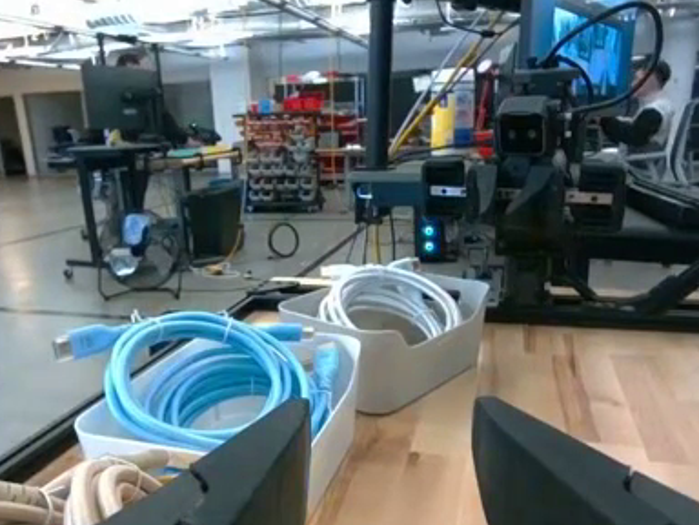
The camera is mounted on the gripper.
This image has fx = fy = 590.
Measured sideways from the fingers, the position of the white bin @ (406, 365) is four centimetres to the right.
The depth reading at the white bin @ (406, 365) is forty-one centimetres.
